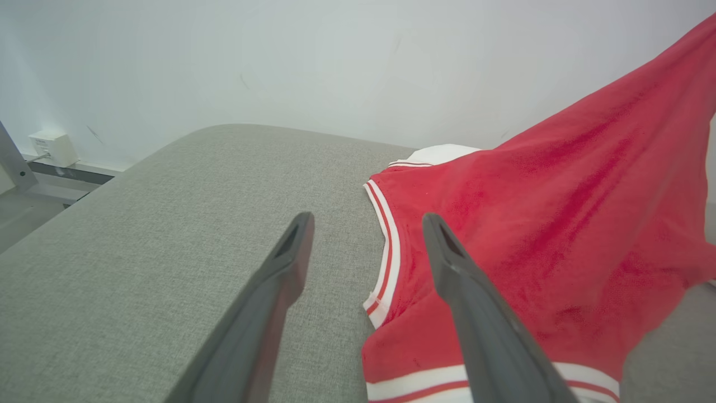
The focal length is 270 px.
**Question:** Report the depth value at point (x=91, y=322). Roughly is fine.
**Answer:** Approximately 17 cm

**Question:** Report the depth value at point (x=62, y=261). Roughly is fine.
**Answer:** Approximately 20 cm

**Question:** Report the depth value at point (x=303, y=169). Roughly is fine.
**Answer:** Approximately 33 cm

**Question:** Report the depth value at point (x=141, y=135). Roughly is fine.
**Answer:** Approximately 69 cm

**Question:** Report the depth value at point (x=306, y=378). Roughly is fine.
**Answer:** Approximately 16 cm

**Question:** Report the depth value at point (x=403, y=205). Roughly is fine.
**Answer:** Approximately 27 cm

